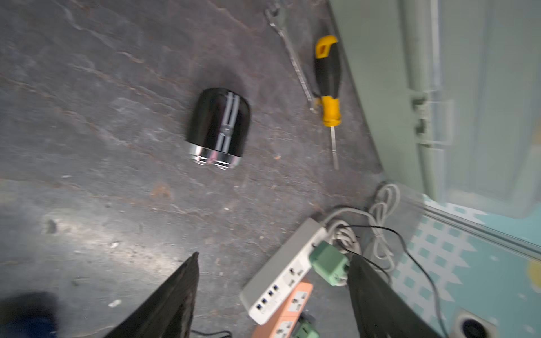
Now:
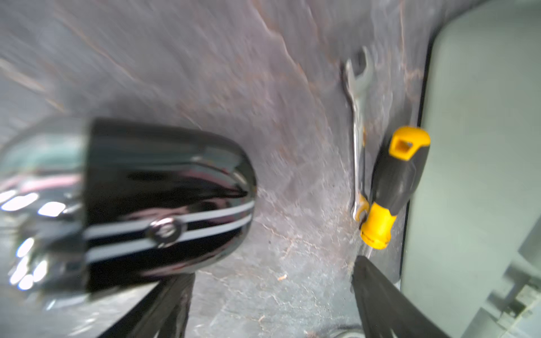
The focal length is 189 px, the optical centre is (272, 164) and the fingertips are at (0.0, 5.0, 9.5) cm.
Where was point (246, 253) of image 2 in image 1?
[249, 139]
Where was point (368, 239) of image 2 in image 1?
[326, 122]
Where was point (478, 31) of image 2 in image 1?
out of view
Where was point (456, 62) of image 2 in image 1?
out of view
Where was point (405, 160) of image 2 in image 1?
[325, 56]
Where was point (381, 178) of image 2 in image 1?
[319, 77]
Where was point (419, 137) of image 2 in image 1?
[329, 39]
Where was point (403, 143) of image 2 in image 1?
[321, 47]
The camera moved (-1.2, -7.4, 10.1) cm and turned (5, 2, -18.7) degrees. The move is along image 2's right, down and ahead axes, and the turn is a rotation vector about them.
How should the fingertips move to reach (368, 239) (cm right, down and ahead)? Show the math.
Same point in image 1: (326, 122)
Lens distortion: small, but non-square pixels can throw off triangulation
Estimated depth ~ 18.2 cm
Right of the camera ~ 9.2 cm
Down from the camera ~ 6.8 cm
Offset = (right, down, depth) - fingertips = (9.2, 6.8, 18.2) - (0.0, 5.0, 9.5) = (9.2, 1.8, 8.7) cm
Between the fingers? no
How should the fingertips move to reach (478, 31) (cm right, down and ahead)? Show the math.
Same point in image 1: out of view, so can't triangulate
Estimated depth ~ 11.7 cm
Right of the camera ~ 12.8 cm
Down from the camera ~ -7.7 cm
Offset = (right, down, depth) - fingertips = (12.8, -7.7, 11.7) - (0.0, 5.0, 9.5) = (12.8, -12.7, 2.2) cm
Between the fingers? no
